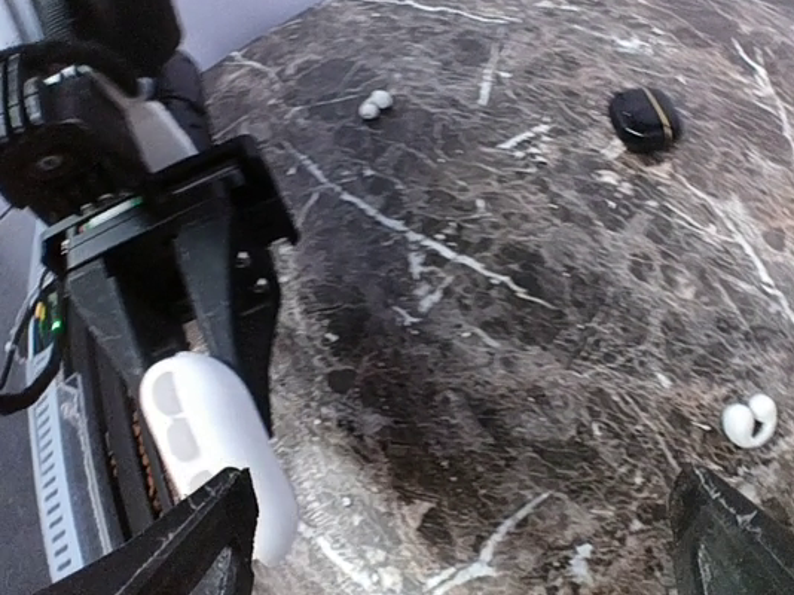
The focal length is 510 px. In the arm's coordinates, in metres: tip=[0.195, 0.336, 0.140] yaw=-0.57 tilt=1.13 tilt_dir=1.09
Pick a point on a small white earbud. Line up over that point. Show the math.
Small white earbud: at (741, 418)
Where the gripper would land: (523, 551)
Error right in the picture ≈ 0.103 m
Error up in the picture ≈ 0.043 m
Picture right, in the arm's axes = (cos(yaw), sin(yaw)) = (cos(-0.57), sin(-0.57)) = (0.842, -0.540)
Picture up, in the arm's axes = (-sin(yaw), cos(yaw)) = (0.540, 0.842)
Move = error right * picture right + error up * picture up = 0.103 * (0.842, -0.540) + 0.043 * (0.540, 0.842) = (0.110, -0.019) m
Goal = tip + move = (0.195, 0.336) + (0.110, -0.019) = (0.305, 0.317) m
Distance to move = sqrt(0.110^2 + (-0.019)^2) = 0.112 m
Lined up before moving (within 0.02 m)? 0.112 >= 0.02, so no
